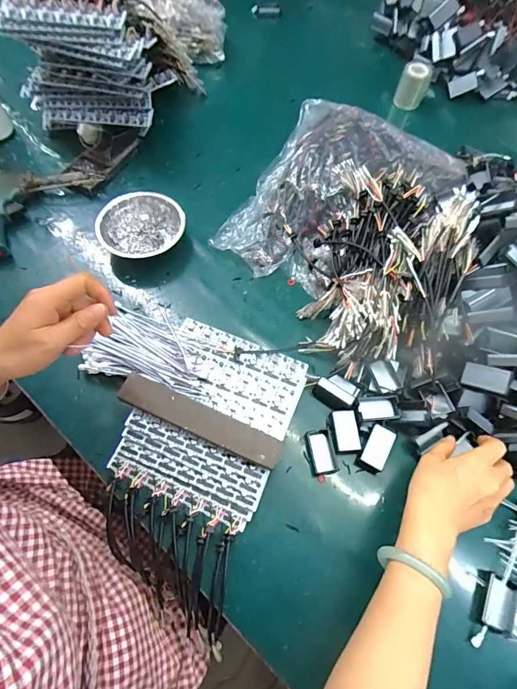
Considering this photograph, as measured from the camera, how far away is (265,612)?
1.309 ft

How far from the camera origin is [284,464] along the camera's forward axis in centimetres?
46.7

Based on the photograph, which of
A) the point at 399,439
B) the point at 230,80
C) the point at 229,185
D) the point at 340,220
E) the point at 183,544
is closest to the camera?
the point at 183,544

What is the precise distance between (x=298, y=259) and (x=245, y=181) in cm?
18.6

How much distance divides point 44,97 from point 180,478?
67.6cm

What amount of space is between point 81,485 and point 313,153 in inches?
24.43

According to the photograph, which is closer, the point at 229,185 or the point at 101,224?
the point at 101,224

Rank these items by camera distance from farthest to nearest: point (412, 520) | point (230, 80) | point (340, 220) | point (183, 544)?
point (230, 80) > point (340, 220) > point (183, 544) > point (412, 520)

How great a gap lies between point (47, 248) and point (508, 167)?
2.416 ft

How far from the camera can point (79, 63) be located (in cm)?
61.1

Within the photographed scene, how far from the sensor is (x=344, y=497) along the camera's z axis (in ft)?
1.492

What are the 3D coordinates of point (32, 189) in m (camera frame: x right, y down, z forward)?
(-0.371, -0.255, 0.620)

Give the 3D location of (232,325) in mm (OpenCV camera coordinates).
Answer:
(-39, -28, 554)

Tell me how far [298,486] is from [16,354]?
33.3cm

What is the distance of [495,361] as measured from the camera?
45.8 cm

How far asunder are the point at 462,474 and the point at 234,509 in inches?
9.79

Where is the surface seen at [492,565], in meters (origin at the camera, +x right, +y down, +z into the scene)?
(0.267, 0.253, 0.431)

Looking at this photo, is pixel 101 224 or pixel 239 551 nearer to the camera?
pixel 239 551

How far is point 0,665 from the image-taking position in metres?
0.207

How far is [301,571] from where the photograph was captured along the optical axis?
41.2 cm

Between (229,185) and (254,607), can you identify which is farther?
(229,185)

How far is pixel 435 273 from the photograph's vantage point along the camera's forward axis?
0.483 metres

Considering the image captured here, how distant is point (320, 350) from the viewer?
52.4cm
